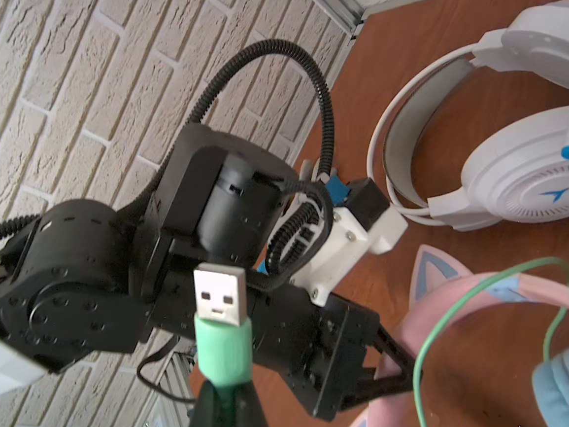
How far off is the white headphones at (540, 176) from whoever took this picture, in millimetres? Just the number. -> 266
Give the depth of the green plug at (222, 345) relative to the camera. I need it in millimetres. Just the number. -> 84
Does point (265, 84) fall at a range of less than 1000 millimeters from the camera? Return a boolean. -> true
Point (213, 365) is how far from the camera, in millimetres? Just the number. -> 86
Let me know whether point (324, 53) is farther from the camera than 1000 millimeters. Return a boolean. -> false
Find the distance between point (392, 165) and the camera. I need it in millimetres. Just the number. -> 410
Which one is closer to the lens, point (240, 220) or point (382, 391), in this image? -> point (240, 220)
